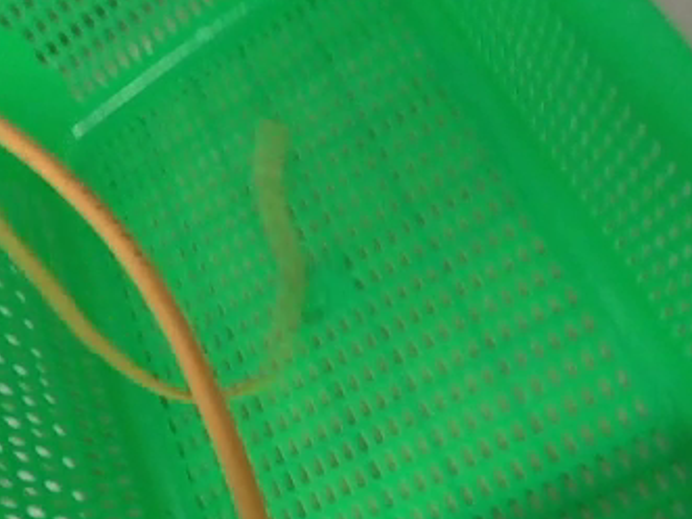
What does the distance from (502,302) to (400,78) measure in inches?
4.37

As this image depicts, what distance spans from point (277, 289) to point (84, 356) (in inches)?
3.42

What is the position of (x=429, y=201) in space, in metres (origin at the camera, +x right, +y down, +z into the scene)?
(0.033, -0.022, 0.336)

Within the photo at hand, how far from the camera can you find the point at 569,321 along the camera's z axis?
0.299 metres

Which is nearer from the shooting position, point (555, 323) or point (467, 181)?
point (555, 323)

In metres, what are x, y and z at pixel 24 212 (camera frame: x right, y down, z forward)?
(-0.146, -0.022, 0.366)

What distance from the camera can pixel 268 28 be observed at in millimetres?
399

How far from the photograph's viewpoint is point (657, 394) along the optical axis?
10.95 inches

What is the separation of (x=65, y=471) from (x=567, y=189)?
0.210 meters

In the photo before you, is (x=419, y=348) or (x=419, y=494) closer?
(x=419, y=494)

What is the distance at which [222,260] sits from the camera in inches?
14.27

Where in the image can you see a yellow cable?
(220, 448)

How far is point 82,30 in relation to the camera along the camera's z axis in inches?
15.62

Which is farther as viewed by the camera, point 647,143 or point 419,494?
point 419,494

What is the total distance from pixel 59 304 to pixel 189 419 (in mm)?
75

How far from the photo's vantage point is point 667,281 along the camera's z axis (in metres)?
0.262

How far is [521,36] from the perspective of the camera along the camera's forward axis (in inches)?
11.66

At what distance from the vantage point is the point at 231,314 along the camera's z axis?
0.351 metres
